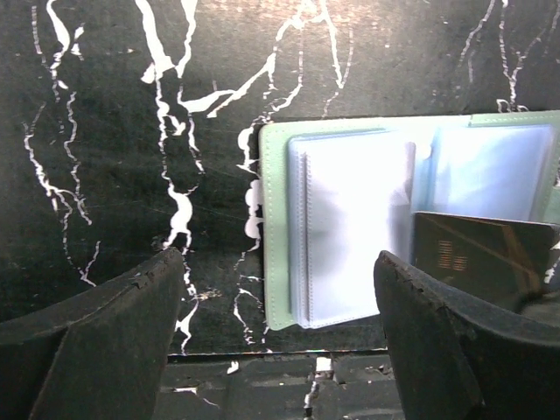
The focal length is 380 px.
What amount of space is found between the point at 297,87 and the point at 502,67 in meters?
0.101

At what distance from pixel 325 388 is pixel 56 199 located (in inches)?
7.15

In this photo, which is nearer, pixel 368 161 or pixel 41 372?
pixel 41 372

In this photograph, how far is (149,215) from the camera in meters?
0.167

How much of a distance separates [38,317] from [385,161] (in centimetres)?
14.2

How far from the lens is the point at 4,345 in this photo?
0.183 feet

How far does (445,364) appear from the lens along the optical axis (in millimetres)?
82

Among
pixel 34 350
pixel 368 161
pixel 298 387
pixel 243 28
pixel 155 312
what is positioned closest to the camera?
pixel 34 350

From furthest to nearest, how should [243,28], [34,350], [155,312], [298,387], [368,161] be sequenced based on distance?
[298,387] → [368,161] → [243,28] → [155,312] → [34,350]

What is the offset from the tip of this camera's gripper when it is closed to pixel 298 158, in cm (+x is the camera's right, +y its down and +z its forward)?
(0.9, -4.1, 1.5)

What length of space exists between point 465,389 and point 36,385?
0.078 meters

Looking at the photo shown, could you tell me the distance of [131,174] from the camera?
0.160m

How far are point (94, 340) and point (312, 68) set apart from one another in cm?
13.0

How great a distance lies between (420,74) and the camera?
0.560 feet

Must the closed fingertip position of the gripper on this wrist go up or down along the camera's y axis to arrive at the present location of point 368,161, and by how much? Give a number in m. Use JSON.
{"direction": "up", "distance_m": 0.041}

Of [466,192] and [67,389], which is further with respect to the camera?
[466,192]

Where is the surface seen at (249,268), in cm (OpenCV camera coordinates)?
(-1.5, 2.9, 18.8)

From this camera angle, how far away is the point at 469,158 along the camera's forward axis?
177mm

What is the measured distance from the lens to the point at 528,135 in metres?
0.182

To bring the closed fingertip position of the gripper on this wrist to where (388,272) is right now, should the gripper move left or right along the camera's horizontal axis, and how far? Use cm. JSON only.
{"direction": "right", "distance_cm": 3.8}

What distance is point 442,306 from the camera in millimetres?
88

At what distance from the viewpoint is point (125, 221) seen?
16.6 centimetres

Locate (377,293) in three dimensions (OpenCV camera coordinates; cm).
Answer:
(3.7, 3.1, 14.2)

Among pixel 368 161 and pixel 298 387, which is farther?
pixel 298 387

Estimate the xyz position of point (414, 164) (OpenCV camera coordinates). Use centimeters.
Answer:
(6.1, -2.1, 17.2)

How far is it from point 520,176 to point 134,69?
0.186 metres

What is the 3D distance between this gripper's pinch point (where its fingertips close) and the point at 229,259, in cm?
4.1
